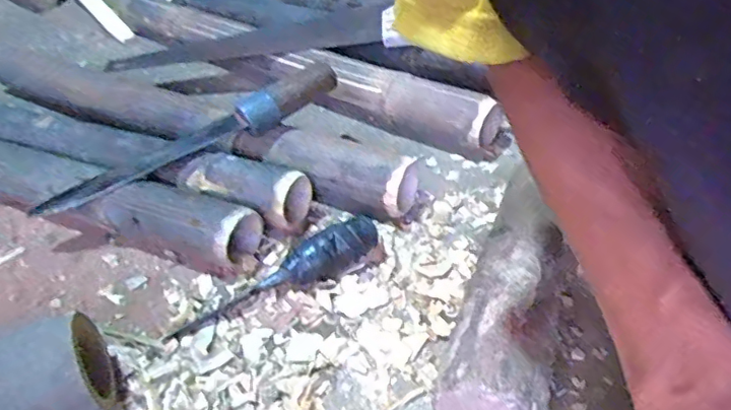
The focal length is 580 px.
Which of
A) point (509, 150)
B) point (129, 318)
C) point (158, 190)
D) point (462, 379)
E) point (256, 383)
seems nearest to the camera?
point (462, 379)

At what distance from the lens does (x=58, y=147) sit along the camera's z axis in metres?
0.621

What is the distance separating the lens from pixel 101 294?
1.672 feet

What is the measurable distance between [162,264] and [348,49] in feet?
1.158

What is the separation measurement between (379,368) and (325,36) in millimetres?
470

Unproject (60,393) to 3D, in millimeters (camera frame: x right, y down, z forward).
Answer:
(-208, 128, 392)

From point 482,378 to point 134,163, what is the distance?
0.391 meters

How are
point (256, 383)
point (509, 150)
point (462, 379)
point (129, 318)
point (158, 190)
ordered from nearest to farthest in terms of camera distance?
point (462, 379), point (256, 383), point (129, 318), point (158, 190), point (509, 150)

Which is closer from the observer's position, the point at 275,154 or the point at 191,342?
the point at 191,342

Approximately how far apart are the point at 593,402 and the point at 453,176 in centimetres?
26.7

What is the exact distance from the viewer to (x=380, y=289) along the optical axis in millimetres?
500

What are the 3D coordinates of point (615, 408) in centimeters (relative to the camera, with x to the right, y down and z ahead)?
(17.8, 14.5, 40.9)

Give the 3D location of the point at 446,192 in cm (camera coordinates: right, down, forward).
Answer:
(8.2, -1.3, 58.8)

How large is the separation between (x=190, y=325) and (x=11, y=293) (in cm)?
18.0

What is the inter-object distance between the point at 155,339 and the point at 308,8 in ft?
1.767

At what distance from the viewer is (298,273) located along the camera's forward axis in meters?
0.496

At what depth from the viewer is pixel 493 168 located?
2.002 feet

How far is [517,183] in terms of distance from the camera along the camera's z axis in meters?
0.517

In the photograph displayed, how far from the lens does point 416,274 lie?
505mm

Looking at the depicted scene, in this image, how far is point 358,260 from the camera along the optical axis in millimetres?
512

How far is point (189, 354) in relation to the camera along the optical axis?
459 mm

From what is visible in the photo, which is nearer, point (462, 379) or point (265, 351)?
point (462, 379)
